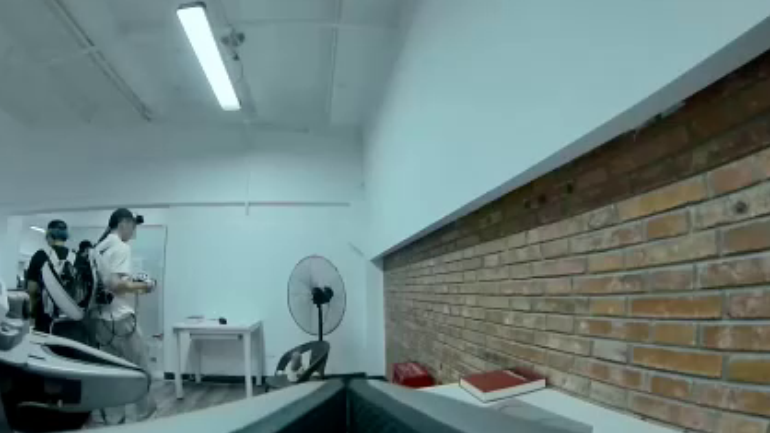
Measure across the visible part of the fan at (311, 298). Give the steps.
True span ≈ 55.3 cm
Edge pixels: (288, 298), (345, 298)
Apparent span = 345 - 288 = 57 px
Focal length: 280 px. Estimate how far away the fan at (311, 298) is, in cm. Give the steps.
Distance from the camera = focal length × true span / apparent span = 280 × 55.3 / 57 = 271.6 cm
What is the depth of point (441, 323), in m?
1.537
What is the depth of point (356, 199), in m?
3.207
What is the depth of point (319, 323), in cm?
254.4
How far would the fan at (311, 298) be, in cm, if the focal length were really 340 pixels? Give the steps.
Distance from the camera = focal length × true span / apparent span = 340 × 55.3 / 57 = 329.9 cm
